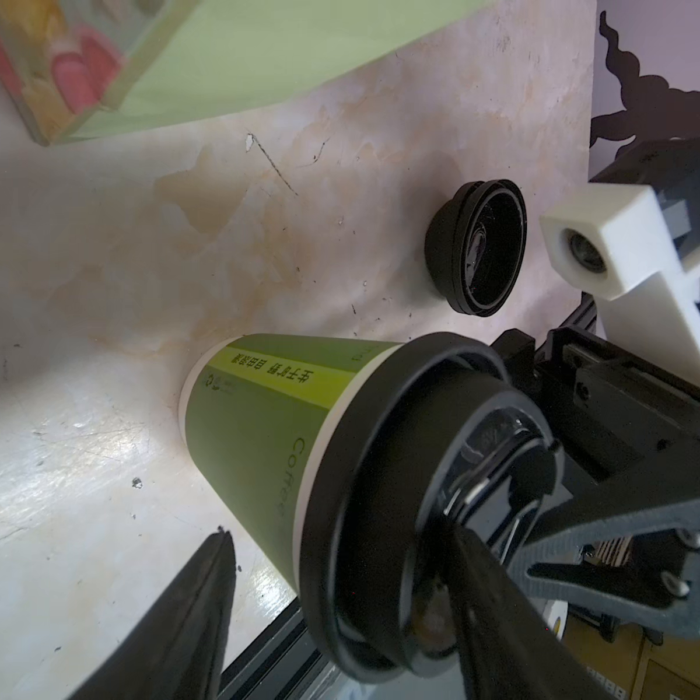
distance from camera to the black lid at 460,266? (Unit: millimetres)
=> ~256 mm
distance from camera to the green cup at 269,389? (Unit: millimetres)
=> ~125 mm
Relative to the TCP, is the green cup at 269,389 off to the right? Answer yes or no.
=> no
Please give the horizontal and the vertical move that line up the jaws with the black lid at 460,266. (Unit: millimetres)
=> right 84 mm, then up 10 mm
